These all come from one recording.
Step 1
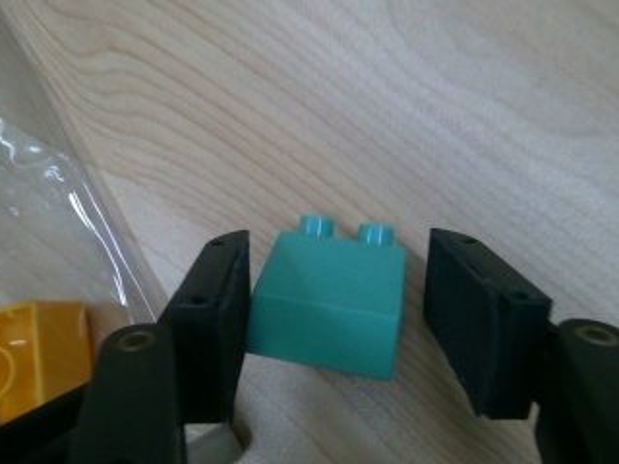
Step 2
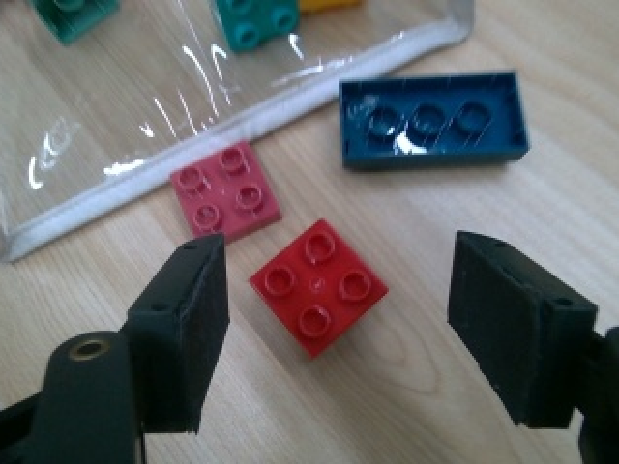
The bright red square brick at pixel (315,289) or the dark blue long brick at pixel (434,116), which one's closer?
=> That's the bright red square brick.
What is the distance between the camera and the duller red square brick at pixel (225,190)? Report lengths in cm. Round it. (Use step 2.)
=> Looks like 15 centimeters.
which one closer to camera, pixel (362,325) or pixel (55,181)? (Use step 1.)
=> It looks like pixel (362,325) is nearer.
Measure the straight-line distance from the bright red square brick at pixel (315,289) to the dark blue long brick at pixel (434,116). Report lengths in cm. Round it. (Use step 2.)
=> Around 8 centimeters.
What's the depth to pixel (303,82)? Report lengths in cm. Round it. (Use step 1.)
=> Around 13 centimeters.
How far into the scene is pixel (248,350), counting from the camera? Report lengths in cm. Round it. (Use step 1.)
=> Maybe 8 centimeters.
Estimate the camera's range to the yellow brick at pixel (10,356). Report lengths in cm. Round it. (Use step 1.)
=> It's about 11 centimeters away.
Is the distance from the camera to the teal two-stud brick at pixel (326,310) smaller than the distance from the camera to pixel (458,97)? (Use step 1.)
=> yep
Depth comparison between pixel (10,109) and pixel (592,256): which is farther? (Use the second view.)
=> Pixel (10,109) is further.
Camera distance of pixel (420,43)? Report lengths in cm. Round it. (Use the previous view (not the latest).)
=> I'd say 12 centimeters.
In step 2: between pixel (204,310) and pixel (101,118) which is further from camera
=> Pixel (101,118) is more distant.
